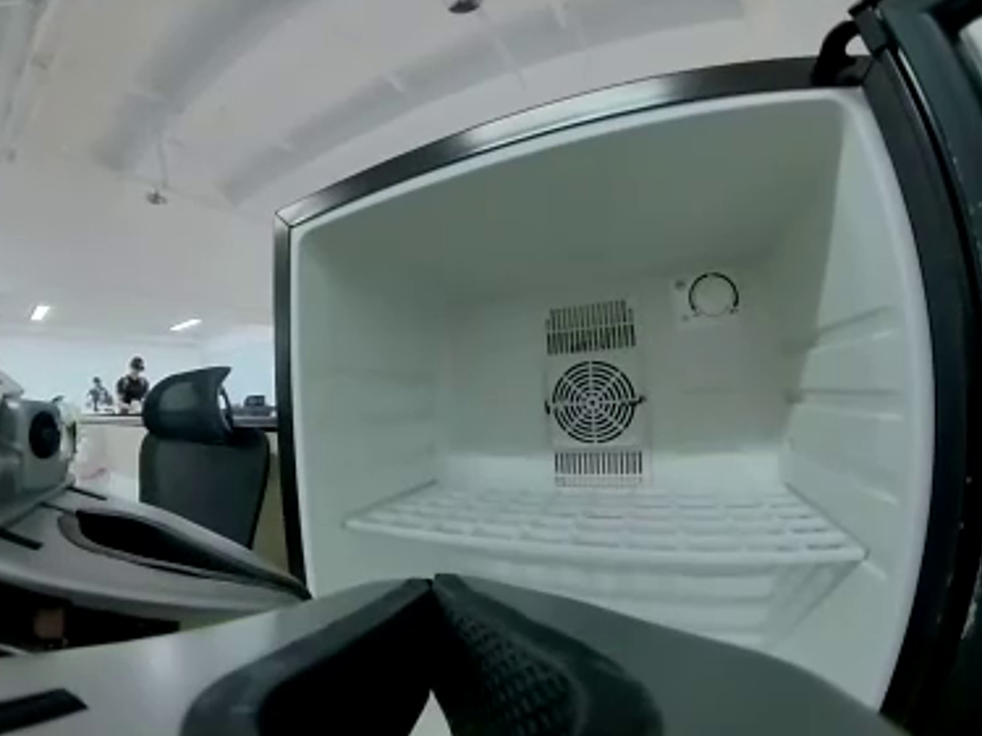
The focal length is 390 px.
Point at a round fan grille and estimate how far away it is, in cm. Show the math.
Location: (595, 399)
Edges: (556, 383), (631, 421)
Apparent size = √((631 - 556)² + (421 - 383)²) = 84 px
Actual size ≈ 8.3 cm
Depth = focal length × actual size / apparent size = 390 × 8.3 / 84 = 38.5 cm
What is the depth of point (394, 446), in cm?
38.0
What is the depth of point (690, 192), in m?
0.22
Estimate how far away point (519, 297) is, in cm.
41.7
